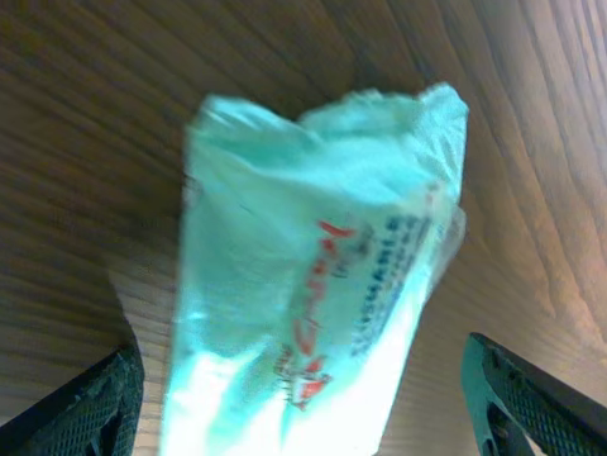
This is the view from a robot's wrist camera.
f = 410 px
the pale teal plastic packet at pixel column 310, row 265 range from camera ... 10 centimeters
